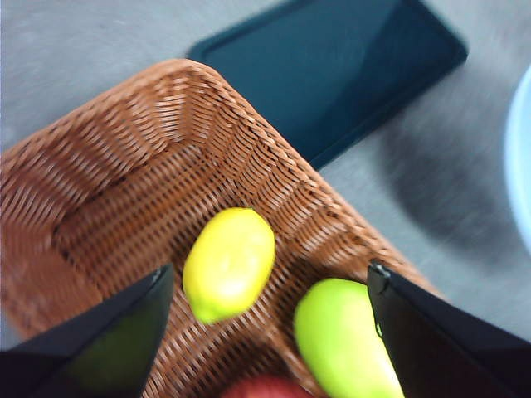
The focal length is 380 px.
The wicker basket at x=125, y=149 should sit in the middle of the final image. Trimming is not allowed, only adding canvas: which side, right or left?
Left.

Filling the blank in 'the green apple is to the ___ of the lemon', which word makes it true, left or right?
Right.

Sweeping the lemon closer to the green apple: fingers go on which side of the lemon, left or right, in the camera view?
Left.

